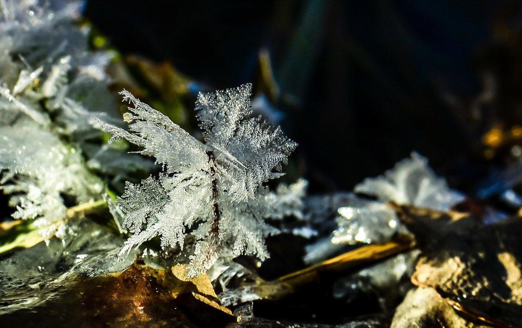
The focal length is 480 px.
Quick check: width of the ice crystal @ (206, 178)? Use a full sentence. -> The estimated width of the ice crystal @ (206, 178) is 2.8cm.
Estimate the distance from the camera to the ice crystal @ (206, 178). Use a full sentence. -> The distance from the camera to the ice crystal @ (206, 178) comes out to 7.3cm.
